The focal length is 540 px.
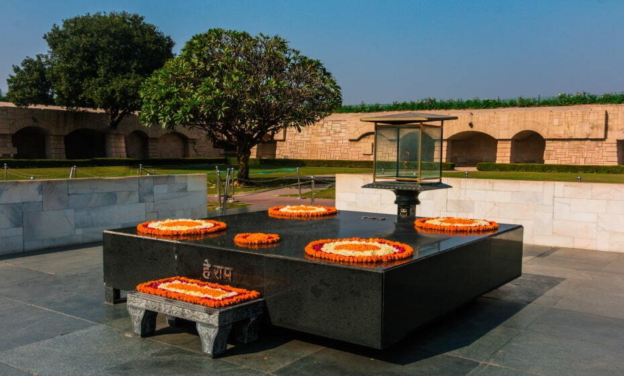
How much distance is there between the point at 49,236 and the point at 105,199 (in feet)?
3.87

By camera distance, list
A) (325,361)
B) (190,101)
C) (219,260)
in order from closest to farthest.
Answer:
(325,361), (219,260), (190,101)

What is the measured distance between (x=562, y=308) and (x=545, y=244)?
4.27 metres

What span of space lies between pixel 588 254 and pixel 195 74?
16145mm

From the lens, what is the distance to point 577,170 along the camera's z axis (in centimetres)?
2705

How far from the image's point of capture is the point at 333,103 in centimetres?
2280

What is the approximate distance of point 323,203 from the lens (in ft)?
51.9

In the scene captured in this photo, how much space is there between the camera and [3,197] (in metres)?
8.34

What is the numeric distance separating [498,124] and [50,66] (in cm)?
2708

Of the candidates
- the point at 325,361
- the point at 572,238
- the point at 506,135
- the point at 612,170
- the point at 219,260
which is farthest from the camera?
the point at 506,135

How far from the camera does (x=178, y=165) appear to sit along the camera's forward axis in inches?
1378

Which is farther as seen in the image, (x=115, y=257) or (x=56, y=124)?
(x=56, y=124)

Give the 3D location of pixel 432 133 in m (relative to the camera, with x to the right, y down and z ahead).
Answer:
(1.81, -0.82, 8.16)

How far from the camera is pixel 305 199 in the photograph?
1744 cm

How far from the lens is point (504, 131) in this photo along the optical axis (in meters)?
31.5

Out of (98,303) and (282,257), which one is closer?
(282,257)

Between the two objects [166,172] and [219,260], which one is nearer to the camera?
[219,260]

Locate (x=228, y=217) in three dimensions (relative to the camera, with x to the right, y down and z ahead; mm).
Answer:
(-1170, 418, 7582)

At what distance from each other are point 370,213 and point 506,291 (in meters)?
2.37

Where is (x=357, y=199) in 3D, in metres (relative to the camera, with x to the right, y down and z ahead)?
(1.02, 0.25, 12.06)

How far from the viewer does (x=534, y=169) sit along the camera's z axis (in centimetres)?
2789

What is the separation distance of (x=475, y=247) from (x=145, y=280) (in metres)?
3.47

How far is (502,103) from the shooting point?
3456 centimetres
